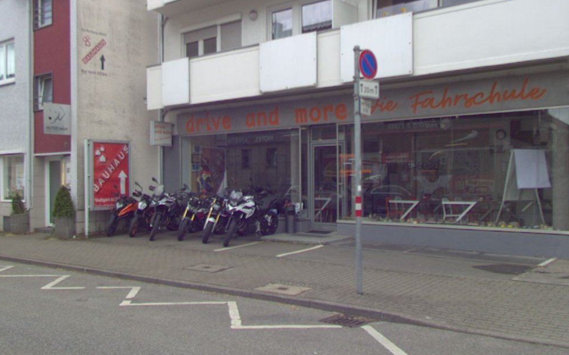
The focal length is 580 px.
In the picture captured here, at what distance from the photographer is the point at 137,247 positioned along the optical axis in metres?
13.1

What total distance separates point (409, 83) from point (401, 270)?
412cm

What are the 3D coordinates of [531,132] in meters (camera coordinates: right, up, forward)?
(6.77, 1.22, 16.51)

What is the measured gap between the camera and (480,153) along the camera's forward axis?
56.3 feet

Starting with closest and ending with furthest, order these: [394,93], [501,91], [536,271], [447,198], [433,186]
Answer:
[536,271]
[501,91]
[394,93]
[447,198]
[433,186]

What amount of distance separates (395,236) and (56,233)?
8.57m

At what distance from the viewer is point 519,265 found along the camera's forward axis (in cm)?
1000

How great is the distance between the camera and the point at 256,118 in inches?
582

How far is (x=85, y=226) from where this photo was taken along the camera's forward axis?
14834 mm

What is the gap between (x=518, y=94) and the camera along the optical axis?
11.0 meters

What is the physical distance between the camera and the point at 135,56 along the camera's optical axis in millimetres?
16606

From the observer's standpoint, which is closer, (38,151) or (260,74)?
(260,74)

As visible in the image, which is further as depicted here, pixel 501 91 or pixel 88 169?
pixel 88 169

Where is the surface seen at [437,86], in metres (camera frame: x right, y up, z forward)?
(3.06, 1.79, 11.95)

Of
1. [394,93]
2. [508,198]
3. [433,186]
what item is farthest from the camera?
[433,186]

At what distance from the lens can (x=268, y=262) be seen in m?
10.6

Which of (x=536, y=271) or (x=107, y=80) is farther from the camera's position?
(x=107, y=80)

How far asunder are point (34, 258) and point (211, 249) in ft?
12.6

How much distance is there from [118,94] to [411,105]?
27.4ft

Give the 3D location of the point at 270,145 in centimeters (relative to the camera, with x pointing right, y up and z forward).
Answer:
(-52, 114, 2067)

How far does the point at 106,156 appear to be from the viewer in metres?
15.2

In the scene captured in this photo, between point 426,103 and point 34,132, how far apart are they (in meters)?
11.2

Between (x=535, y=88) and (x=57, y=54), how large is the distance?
12085 mm
